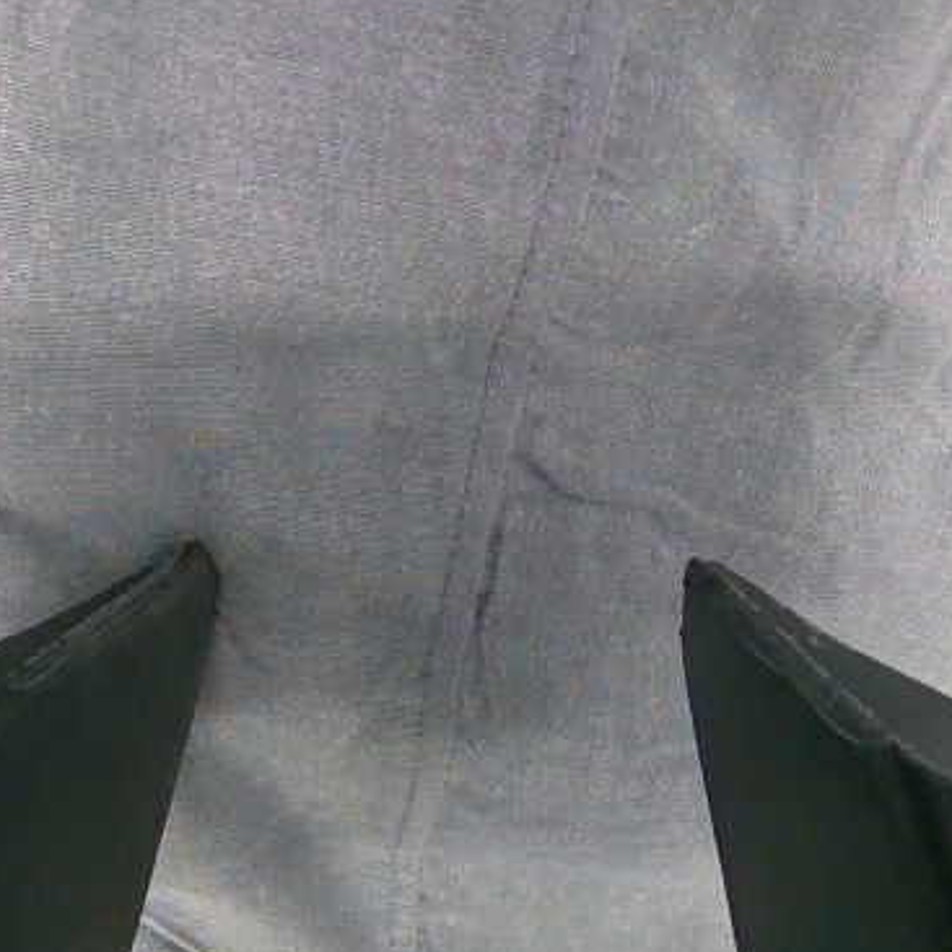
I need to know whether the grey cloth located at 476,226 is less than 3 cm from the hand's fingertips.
Nope.

